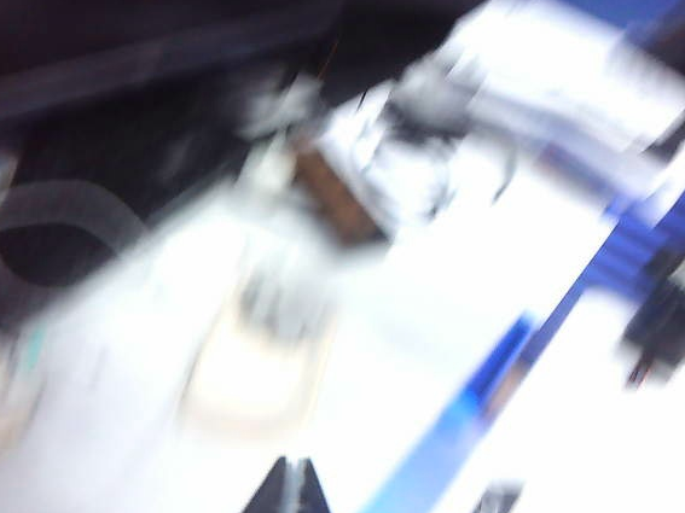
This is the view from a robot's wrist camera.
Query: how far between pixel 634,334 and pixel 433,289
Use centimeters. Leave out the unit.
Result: 20.7
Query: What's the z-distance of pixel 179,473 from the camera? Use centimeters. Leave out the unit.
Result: 41.5
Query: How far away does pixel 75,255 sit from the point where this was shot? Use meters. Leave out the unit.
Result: 0.507
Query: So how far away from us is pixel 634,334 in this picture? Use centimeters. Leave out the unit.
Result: 56.0
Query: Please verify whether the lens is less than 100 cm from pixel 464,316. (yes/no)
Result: yes
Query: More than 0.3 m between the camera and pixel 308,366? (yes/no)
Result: yes
